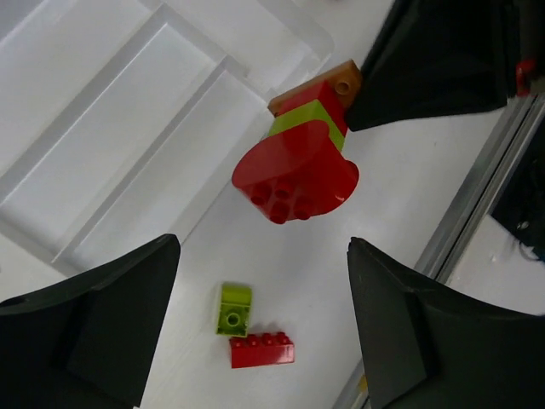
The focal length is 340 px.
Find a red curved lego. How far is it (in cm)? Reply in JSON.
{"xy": [294, 175], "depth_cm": 15.3}
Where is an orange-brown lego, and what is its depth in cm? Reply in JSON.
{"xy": [343, 78], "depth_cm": 18.9}
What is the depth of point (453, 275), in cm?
41.0
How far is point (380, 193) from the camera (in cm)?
40.4
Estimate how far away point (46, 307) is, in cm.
7.0
